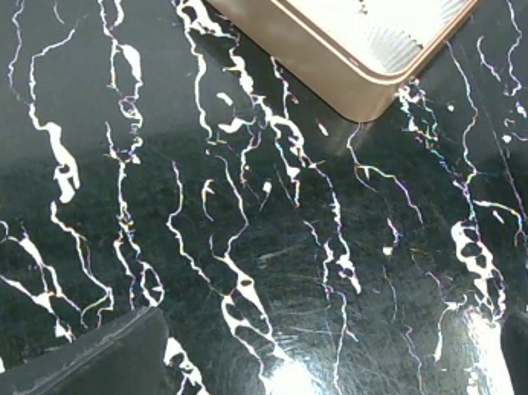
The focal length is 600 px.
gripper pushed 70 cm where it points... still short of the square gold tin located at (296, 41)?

No.

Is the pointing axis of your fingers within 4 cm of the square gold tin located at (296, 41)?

No.

